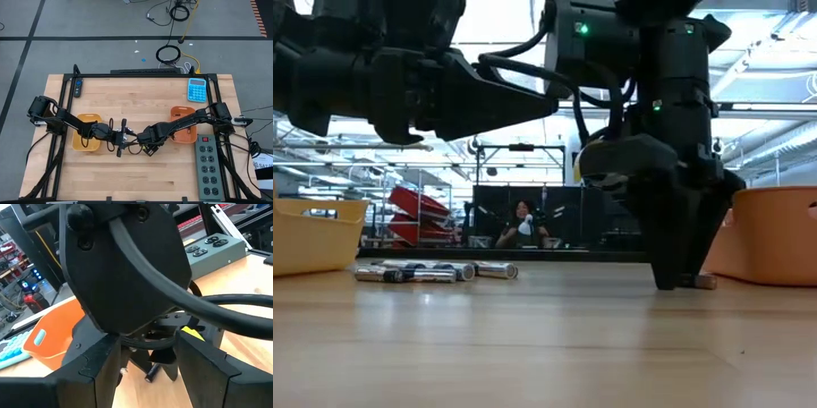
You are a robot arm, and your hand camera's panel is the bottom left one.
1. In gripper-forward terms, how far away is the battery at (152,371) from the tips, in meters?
0.112
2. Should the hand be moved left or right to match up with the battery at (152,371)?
right
